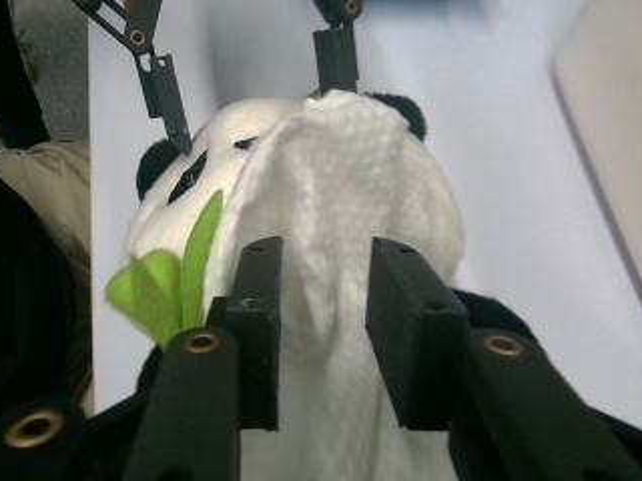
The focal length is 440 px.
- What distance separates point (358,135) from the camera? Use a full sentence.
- Point (358,135) has a depth from the camera of 129 millimetres.
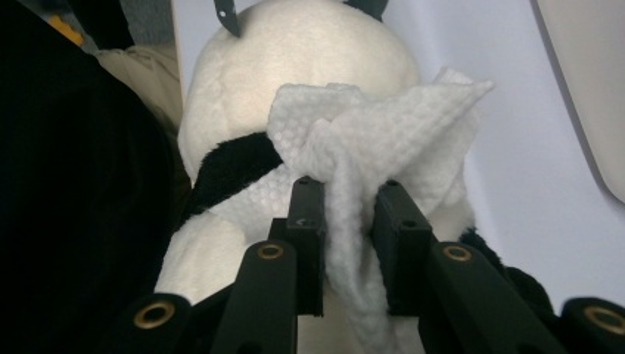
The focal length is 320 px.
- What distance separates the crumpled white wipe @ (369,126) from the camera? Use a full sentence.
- The crumpled white wipe @ (369,126) has a depth from the camera of 96 millimetres.
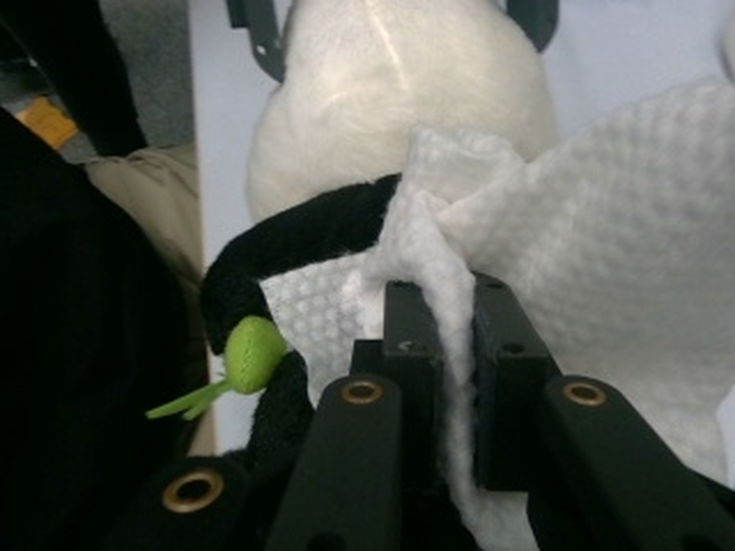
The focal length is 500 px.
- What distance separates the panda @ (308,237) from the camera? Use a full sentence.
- The panda @ (308,237) has a depth from the camera of 145 millimetres.
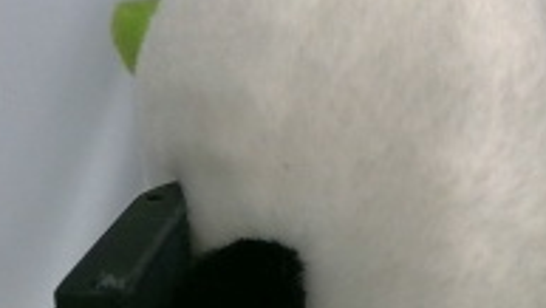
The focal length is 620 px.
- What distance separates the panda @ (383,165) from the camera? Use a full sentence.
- The panda @ (383,165) has a depth from the camera of 70 millimetres.
